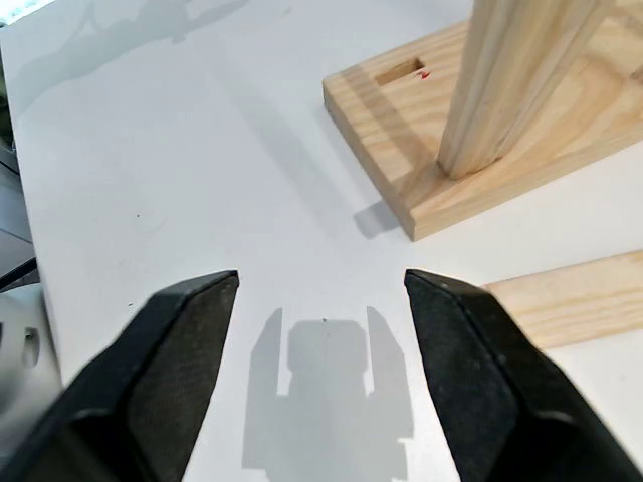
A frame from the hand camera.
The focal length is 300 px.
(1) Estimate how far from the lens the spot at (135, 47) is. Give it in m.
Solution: 0.327 m
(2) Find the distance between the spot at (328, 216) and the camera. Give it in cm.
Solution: 20.6 cm
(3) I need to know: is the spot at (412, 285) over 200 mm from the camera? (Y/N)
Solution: N
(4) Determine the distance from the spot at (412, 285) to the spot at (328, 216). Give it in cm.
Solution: 11.7 cm
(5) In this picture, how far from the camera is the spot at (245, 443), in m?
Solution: 0.161 m
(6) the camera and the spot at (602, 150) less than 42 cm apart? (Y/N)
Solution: Y
